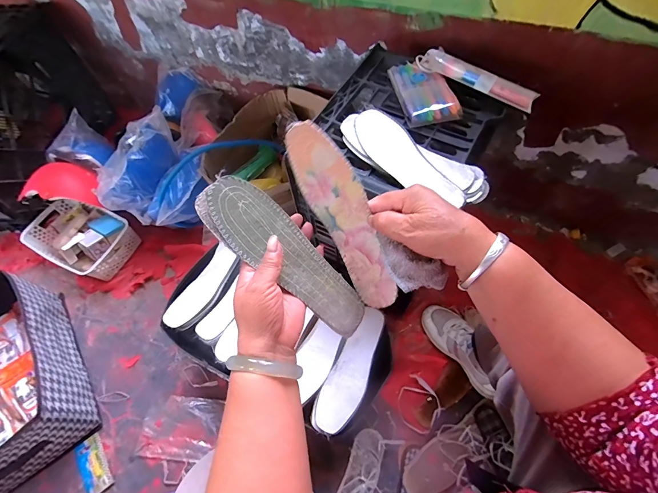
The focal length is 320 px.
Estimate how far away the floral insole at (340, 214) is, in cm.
34.9
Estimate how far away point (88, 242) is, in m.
0.924
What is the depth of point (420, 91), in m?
0.539
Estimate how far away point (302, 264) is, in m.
0.346
